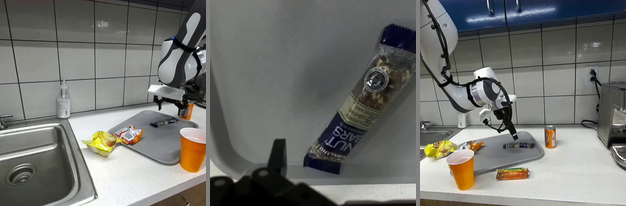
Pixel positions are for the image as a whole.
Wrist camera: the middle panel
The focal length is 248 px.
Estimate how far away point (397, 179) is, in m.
0.283
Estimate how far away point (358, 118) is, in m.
0.220
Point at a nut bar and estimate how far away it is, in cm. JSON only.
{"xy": [367, 101], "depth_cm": 21.0}
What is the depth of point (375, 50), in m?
0.201
